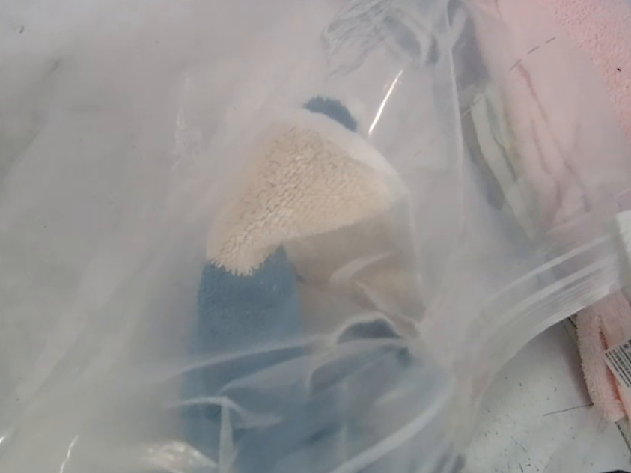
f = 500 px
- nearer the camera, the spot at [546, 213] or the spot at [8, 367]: The spot at [8, 367].
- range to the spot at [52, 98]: 8.5 inches.
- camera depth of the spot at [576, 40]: 15.7 inches.
